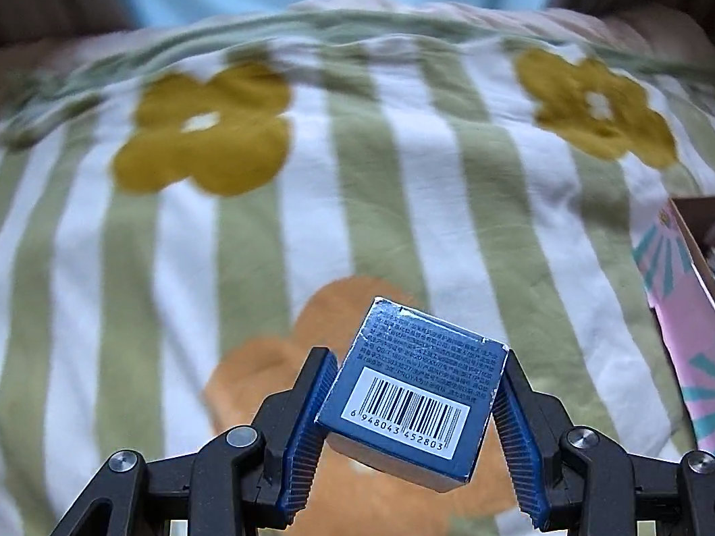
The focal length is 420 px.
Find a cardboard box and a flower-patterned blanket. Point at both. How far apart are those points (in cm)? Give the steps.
Cardboard box: at (407, 406), depth ~ 9.1 cm
Flower-patterned blanket: at (126, 263), depth ~ 35.4 cm
Gap in the image plane ~ 29.3 cm
Depth gap = 35.4 - 9.1 = 26.3 cm
Straight-line distance = sqrt(gap in the image plane**2 + depth gap**2) = sqrt(29.3**2 + 26.3**2) = 39.4 cm
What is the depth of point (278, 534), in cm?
26.1
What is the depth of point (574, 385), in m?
0.369
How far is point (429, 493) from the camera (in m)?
0.302
